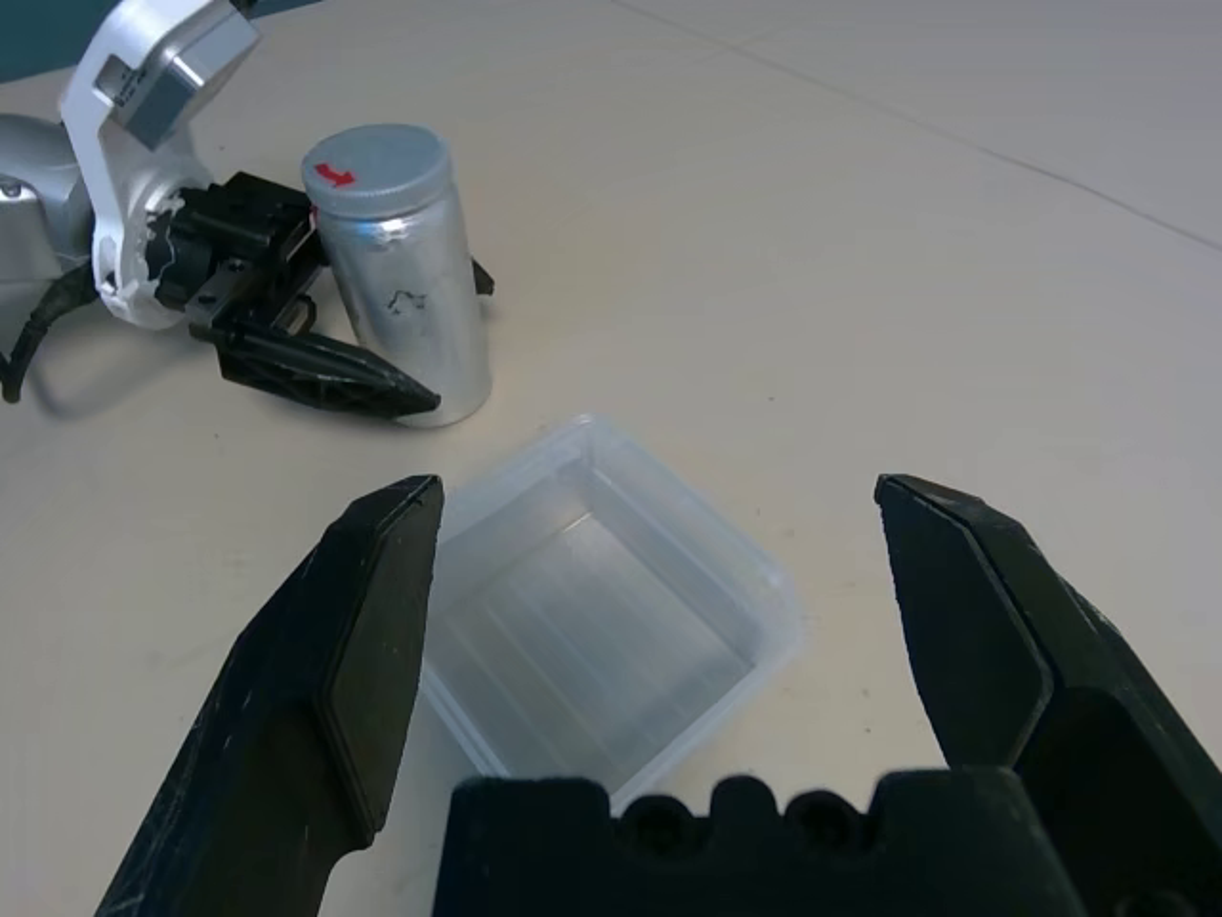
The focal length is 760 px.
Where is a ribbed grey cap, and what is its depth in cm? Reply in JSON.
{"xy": [375, 170], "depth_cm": 25.6}
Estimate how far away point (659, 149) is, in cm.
49.6
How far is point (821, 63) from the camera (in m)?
0.586
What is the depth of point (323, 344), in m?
0.283
